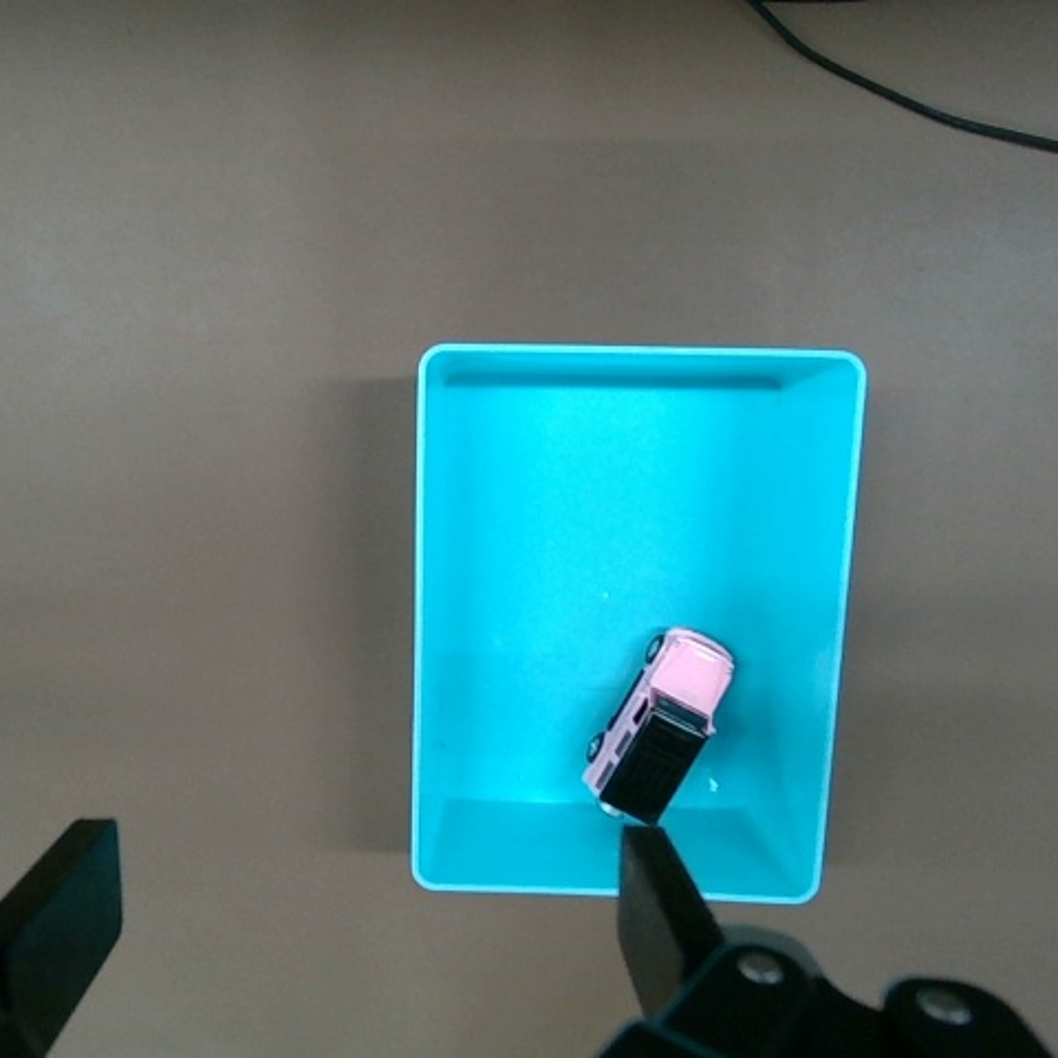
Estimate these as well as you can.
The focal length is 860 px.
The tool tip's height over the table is 417 millimeters.
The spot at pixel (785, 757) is 48 millimeters above the table.
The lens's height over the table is 569 millimeters.
